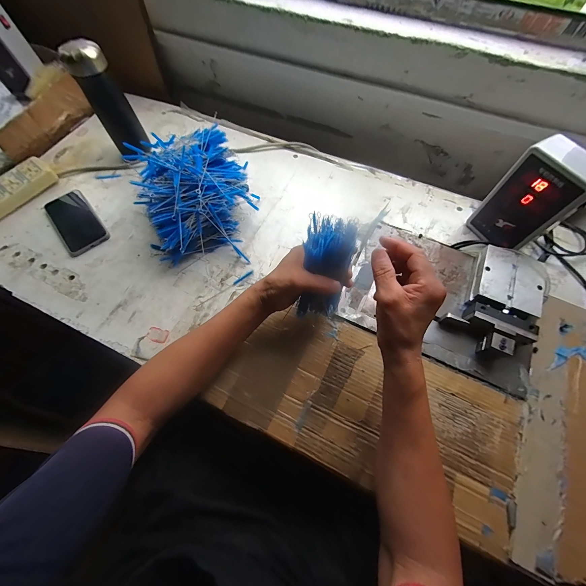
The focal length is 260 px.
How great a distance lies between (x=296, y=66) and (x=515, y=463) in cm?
83.9

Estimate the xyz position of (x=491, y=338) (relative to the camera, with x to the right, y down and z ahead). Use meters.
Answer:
(0.302, 0.070, 0.400)

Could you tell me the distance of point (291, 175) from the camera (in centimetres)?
61.8

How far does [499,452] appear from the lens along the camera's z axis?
0.37 metres

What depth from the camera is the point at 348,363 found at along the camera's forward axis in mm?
428

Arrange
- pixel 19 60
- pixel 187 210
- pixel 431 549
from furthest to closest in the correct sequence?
pixel 19 60, pixel 187 210, pixel 431 549

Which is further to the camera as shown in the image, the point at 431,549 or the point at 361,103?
the point at 361,103

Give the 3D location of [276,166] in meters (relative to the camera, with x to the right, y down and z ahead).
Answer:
(-0.039, -0.303, 0.629)

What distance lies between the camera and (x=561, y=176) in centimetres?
38.3

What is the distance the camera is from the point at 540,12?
17.51 inches

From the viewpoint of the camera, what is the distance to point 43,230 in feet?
1.81

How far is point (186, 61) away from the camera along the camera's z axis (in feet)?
2.35

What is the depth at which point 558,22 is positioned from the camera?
442 mm

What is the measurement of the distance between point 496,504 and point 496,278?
0.33 metres

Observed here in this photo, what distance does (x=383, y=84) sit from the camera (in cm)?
57.3

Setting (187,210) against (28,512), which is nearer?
(28,512)

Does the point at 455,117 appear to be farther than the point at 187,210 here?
Yes

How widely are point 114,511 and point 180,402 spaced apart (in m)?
0.26

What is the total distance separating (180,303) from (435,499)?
1.497 ft

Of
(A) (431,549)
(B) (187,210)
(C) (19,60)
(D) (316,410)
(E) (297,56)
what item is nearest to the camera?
(A) (431,549)

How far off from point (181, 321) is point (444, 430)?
1.492ft

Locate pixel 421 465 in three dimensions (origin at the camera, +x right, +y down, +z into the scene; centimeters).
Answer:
(14.1, 19.0, 28.9)

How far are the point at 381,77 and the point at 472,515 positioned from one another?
78.9cm
